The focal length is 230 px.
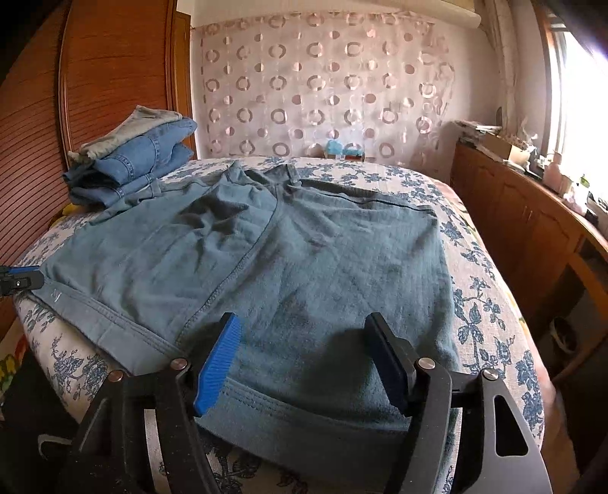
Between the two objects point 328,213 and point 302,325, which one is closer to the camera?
point 302,325

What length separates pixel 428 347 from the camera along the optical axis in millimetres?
99

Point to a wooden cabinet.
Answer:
(532, 227)

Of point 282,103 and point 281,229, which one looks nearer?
point 281,229

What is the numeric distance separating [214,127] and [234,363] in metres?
2.615

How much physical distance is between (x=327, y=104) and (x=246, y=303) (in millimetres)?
2228

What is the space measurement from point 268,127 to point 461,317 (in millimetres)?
2362

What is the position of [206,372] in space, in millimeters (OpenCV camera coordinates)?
(-31, 37, 74)

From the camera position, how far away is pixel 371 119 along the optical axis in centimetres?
178.8

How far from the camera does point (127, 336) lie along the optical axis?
0.350 ft

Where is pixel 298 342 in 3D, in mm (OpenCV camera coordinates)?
(0, 36, 109)

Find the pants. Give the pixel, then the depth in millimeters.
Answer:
(304, 247), 167 millimeters

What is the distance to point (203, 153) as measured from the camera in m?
2.288

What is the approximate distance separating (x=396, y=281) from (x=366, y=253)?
3.1cm

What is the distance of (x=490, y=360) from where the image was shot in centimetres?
8.9

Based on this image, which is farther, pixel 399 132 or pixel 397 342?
pixel 399 132

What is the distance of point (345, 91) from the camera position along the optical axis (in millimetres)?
1687

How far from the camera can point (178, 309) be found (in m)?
0.126

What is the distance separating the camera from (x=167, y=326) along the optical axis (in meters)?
0.115
